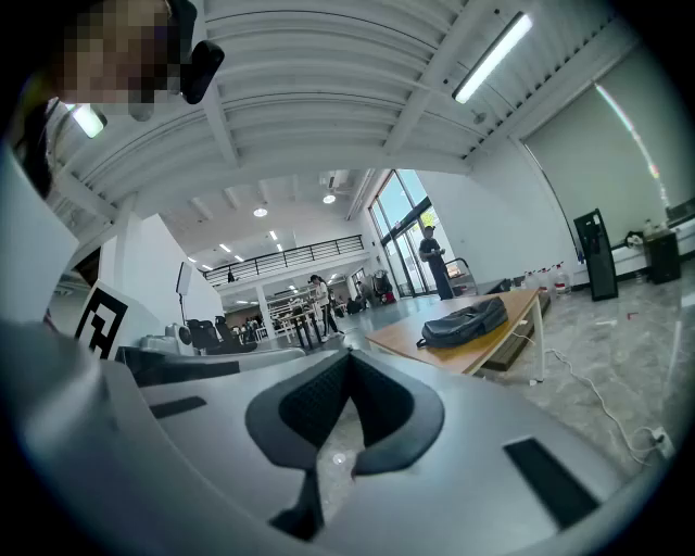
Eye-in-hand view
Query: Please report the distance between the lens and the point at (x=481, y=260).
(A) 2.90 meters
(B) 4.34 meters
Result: A
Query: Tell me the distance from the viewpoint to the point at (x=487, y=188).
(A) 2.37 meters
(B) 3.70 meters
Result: A
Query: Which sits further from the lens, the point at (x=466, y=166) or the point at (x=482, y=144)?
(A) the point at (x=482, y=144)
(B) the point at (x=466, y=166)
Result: B
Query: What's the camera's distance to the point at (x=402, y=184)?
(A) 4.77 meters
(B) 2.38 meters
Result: A
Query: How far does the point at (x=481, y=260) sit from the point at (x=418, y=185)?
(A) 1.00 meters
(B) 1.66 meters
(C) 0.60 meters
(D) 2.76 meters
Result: D
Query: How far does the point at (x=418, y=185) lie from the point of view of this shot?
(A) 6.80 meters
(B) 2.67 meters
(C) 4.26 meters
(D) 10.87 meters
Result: C
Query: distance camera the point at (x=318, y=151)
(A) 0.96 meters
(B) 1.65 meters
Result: B
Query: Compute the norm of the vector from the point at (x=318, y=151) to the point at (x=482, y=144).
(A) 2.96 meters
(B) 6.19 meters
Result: A
